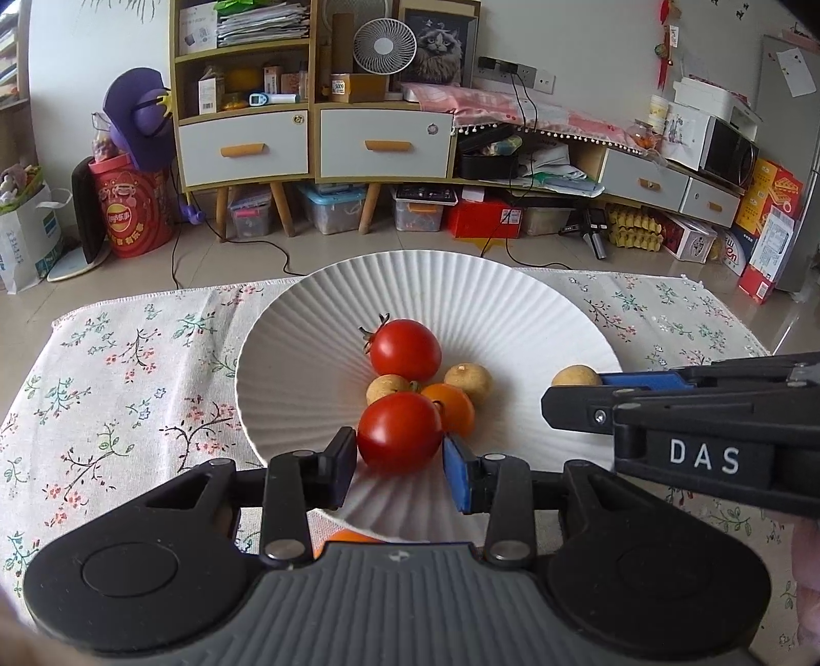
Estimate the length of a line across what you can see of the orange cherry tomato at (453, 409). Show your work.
Physical span ≈ 3.2 cm
Edges: (437, 382), (469, 436)
Apparent span = √((469 − 437)² + (436 − 382)²) = 63 px
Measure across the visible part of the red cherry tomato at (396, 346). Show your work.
Physical span ≈ 4.6 cm
Edges: (363, 340), (442, 356)
Apparent span = √((442 − 363)² + (356 − 340)²) = 81 px
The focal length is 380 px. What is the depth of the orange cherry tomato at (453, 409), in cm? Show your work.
Distance = focal length × physical span / apparent span = 380 × 3.2 / 63 = 19.3 cm
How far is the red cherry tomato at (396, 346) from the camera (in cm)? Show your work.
Distance = focal length × physical span / apparent span = 380 × 4.6 / 81 = 21.6 cm
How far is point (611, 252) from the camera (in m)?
1.233
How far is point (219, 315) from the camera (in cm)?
27.4
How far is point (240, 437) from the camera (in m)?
0.198
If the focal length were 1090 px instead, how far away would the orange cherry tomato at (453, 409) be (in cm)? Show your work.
Distance = focal length × physical span / apparent span = 1090 × 3.2 / 63 = 55.4 cm
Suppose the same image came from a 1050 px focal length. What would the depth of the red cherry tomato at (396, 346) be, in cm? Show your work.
Distance = focal length × physical span / apparent span = 1050 × 4.6 / 81 = 59.6 cm
